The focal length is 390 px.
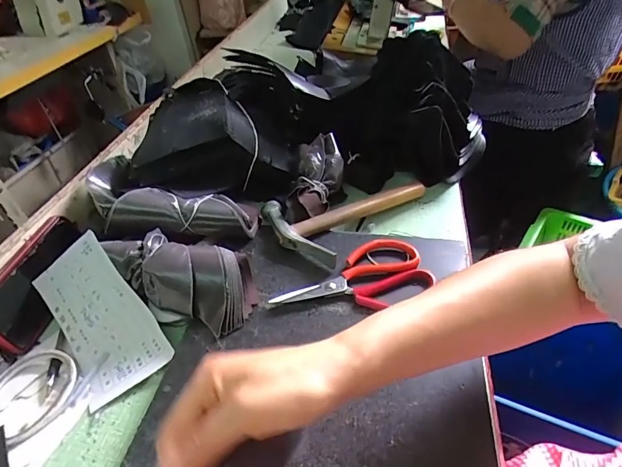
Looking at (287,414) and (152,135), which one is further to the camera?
(152,135)

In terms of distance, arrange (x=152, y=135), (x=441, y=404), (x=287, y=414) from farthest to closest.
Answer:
1. (x=152, y=135)
2. (x=441, y=404)
3. (x=287, y=414)

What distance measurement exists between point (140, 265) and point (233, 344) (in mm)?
135

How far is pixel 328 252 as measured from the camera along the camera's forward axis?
456 millimetres

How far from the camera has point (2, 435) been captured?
362mm

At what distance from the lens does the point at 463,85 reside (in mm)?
620

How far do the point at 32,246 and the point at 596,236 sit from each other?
564mm

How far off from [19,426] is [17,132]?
167.2 cm

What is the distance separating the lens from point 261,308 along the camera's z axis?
0.433 m

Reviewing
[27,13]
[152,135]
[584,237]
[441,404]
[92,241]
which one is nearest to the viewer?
[584,237]

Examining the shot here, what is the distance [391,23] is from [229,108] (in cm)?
81.2

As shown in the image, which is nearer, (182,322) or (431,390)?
(431,390)

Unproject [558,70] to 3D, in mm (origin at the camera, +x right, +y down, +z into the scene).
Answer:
(579, -382, 922)

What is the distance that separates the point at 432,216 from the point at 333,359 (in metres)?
0.404

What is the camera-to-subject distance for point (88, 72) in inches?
61.12

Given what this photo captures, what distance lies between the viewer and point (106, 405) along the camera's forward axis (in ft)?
1.267

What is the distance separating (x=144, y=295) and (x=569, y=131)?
1.107 meters

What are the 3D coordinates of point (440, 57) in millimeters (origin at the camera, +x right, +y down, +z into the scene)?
(186, -253, 566)

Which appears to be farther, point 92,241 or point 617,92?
point 617,92

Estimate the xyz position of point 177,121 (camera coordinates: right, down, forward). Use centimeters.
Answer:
(-18.6, -15.5, 54.7)

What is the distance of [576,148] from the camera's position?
1.123 meters

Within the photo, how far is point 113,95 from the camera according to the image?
168.3cm

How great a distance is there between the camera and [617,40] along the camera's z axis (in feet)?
3.070
